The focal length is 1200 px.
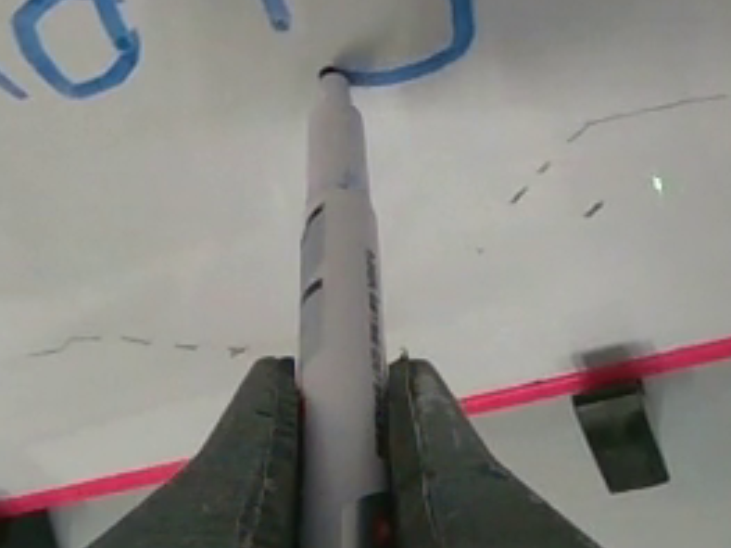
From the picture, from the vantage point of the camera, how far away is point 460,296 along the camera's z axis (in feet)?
0.737

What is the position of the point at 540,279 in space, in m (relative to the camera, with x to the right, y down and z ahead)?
(0.032, 0.001, 0.221)

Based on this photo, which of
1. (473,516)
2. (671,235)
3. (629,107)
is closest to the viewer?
(473,516)

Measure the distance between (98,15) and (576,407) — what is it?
0.127m

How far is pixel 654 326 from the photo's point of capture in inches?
9.19

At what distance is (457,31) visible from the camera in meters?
0.174

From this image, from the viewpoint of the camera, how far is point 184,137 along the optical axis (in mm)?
190

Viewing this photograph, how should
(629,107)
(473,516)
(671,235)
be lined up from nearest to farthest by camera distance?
(473,516)
(629,107)
(671,235)

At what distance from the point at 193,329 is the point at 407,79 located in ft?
0.249

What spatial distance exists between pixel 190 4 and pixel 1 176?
50 millimetres

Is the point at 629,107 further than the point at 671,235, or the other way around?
the point at 671,235

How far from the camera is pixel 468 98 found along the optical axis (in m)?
0.184

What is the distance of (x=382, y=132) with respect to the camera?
19.0 centimetres

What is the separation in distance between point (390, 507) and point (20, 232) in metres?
0.119

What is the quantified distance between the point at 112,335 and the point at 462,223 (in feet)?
0.241

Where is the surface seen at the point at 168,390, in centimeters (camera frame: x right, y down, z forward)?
(-4.1, 2.4, 24.9)

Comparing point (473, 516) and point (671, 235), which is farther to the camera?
point (671, 235)

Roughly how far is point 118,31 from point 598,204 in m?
0.086

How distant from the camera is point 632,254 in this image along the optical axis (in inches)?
8.52

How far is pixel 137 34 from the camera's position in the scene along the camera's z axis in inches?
6.82

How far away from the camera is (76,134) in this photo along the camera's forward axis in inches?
7.48

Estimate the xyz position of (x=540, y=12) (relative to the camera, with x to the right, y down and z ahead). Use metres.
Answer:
(0.025, -0.038, 0.171)
